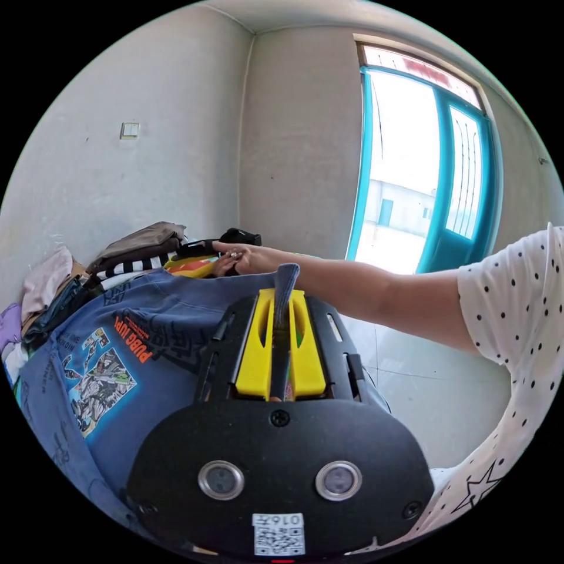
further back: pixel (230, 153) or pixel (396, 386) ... pixel (230, 153)
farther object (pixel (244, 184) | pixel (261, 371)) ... pixel (244, 184)
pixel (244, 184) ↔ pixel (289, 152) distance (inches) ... 19.1
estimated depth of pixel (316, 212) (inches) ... 48.5
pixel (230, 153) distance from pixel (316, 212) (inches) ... 35.4
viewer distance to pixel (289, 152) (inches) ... 41.1
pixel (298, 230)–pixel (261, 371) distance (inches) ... 54.7
